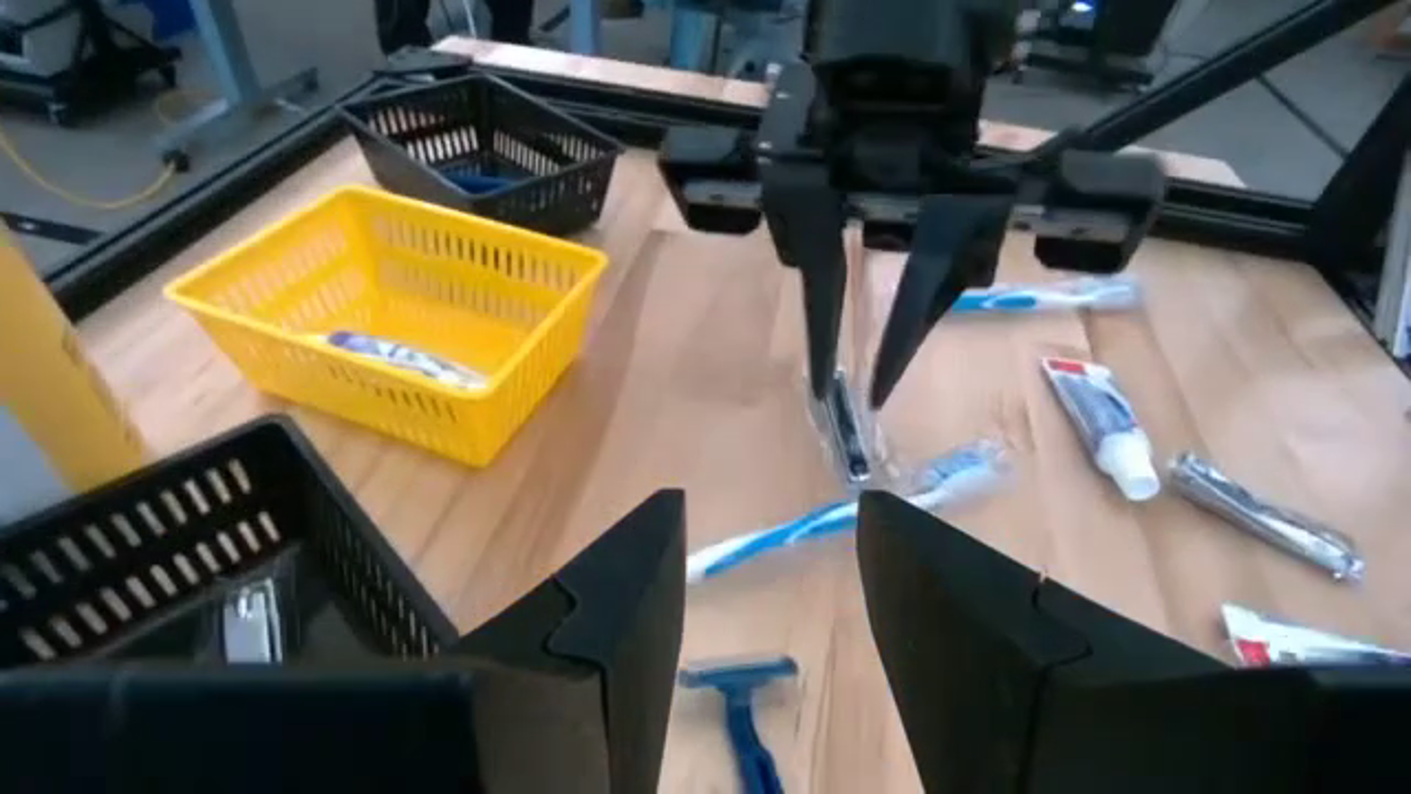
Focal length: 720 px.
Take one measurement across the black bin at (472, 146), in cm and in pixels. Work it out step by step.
Real size ~ 17.5 cm
Edges: (342, 107), (608, 179)
Size in the image = sqrt((608 - 342)**2 + (179 - 107)**2) = 276 px
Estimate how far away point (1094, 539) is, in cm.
31.0
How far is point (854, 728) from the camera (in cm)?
24.1
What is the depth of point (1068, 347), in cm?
41.4
